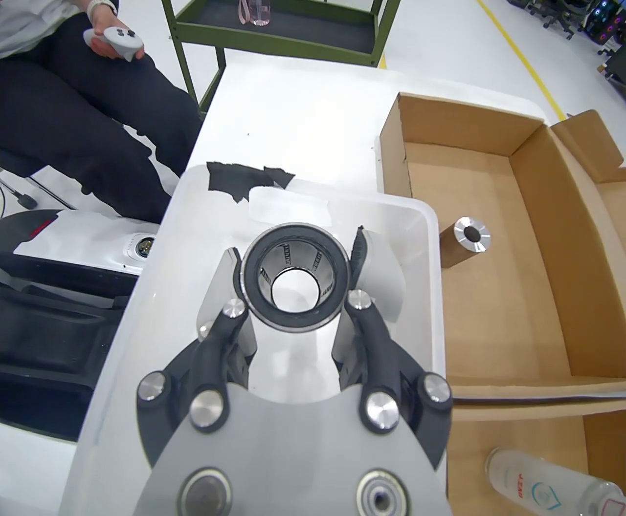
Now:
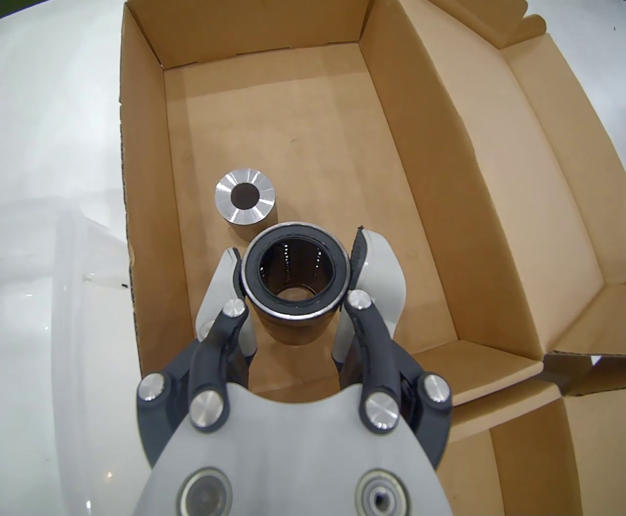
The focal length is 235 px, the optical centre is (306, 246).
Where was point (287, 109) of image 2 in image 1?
[463, 187]
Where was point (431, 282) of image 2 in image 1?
[556, 331]
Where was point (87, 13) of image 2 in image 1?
[321, 78]
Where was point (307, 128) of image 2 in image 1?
[476, 203]
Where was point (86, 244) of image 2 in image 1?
hidden
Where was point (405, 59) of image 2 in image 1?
[556, 180]
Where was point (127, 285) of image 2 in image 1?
hidden
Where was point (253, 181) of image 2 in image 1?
[477, 227]
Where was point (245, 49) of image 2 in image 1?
[439, 141]
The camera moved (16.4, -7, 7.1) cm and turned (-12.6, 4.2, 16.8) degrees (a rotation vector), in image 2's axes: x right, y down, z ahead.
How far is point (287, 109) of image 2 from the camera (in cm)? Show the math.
In image 1: (463, 187)
Lens distortion: too large to triangulate
Estimated depth ≈ 21.3 cm
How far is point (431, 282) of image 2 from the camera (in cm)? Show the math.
In image 1: (556, 331)
Lens distortion: too large to triangulate
Estimated depth ≈ 18.8 cm
